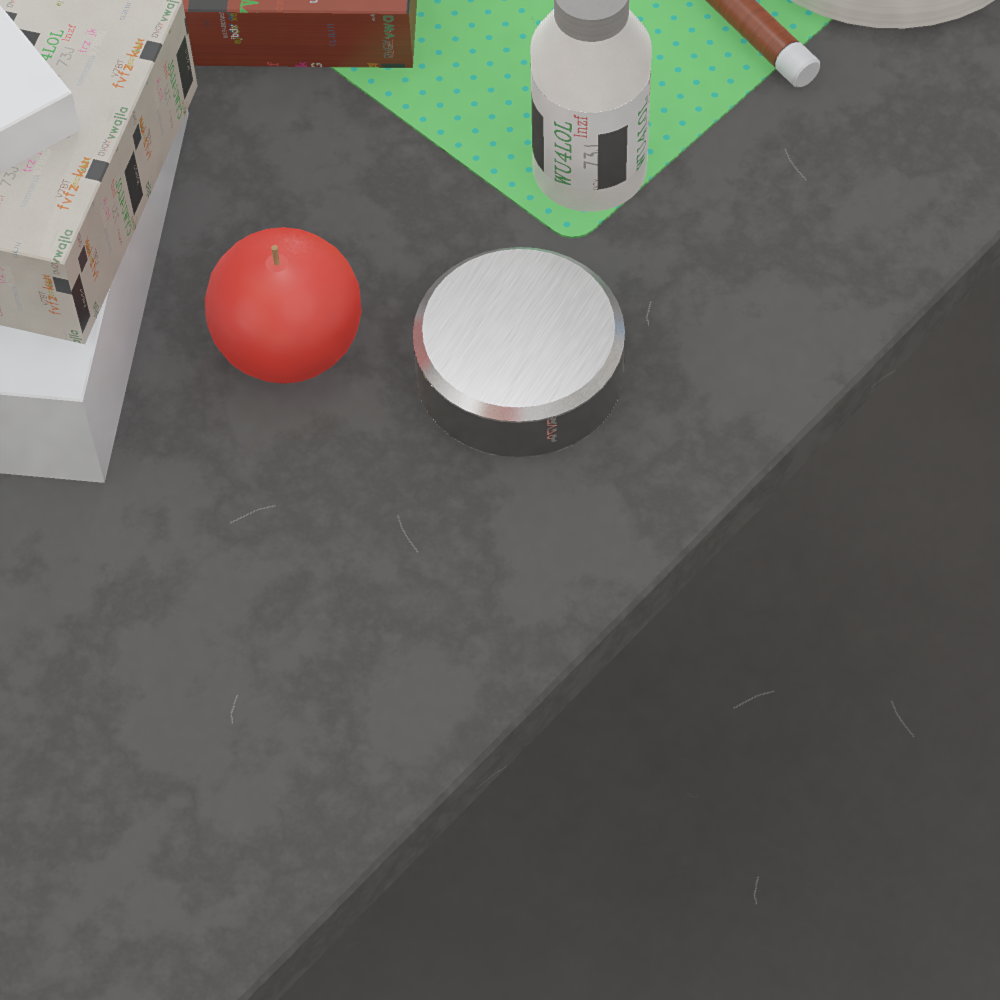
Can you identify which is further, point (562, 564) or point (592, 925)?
point (592, 925)

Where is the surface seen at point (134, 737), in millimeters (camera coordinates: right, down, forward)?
(-139, 90, 1052)

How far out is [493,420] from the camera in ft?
3.57

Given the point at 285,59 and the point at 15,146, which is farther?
the point at 285,59

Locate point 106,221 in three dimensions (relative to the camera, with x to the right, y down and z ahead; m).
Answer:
(-0.151, -0.107, 1.064)

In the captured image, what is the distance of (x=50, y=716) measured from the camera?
1.06 m

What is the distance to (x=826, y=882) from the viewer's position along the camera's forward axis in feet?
5.94

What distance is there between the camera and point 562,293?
111.3 centimetres

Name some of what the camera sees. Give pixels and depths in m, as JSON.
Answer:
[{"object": "bottle", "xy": [590, 104], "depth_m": 1.115}]

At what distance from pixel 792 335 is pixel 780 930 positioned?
2.429 feet

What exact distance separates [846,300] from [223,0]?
298mm

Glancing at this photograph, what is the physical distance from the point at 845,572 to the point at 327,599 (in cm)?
90.4

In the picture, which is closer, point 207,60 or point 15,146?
point 15,146

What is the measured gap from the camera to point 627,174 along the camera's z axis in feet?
3.81

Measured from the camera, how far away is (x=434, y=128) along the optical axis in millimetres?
1201

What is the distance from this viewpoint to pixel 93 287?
1067mm

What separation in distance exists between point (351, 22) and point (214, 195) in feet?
0.31

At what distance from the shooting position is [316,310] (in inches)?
43.02
